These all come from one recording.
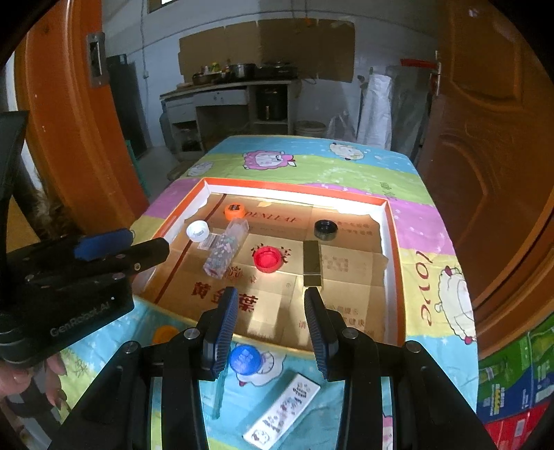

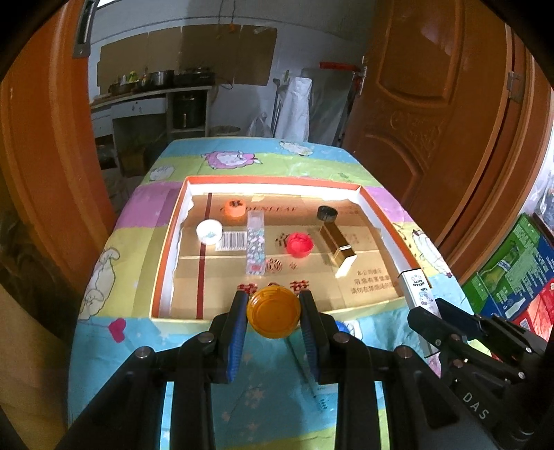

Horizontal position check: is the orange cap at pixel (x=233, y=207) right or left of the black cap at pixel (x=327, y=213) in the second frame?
left
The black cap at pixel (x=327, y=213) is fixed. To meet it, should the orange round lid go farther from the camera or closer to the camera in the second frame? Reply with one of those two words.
farther
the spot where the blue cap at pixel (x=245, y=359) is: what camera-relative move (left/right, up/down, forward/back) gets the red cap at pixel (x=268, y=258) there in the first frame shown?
left: 0.7 inches, down: 3.3 inches, back: 3.2 inches
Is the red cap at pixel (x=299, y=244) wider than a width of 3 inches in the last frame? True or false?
false
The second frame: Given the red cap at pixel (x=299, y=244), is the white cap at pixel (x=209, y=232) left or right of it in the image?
left
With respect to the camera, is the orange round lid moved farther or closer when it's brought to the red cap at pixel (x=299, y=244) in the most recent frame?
farther
